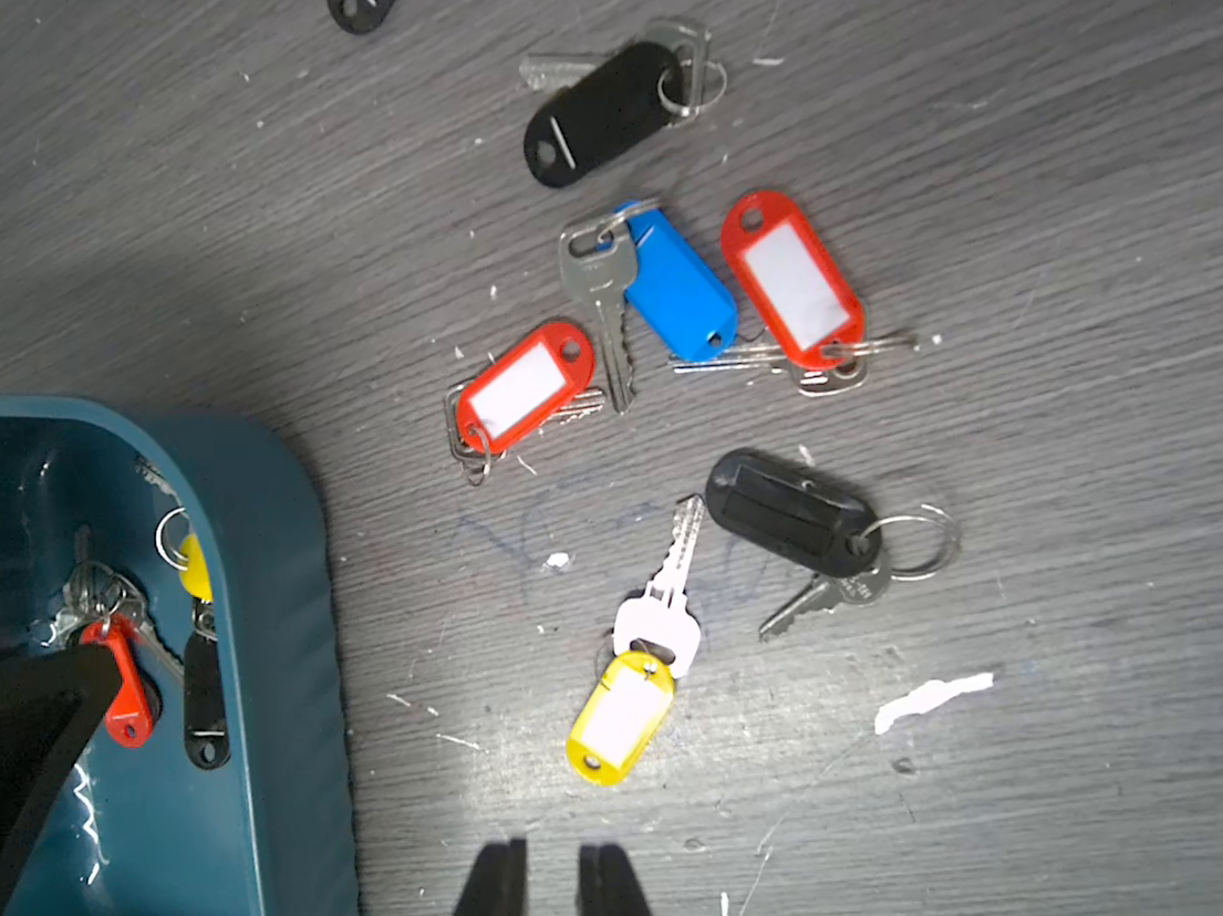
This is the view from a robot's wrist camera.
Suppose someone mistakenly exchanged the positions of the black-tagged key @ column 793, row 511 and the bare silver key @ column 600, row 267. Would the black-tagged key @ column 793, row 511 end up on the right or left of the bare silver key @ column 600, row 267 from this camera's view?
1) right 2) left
2
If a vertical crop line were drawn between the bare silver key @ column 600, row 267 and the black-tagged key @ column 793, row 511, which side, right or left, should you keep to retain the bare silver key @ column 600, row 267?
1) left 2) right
1
